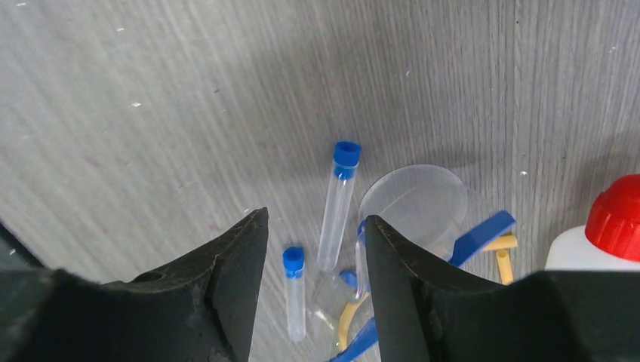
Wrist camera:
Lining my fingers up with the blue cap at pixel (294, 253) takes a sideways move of 14 mm to the left.
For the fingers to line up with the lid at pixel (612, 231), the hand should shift 148 mm to the right.
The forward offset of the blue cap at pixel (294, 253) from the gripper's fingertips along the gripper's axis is 11 mm.
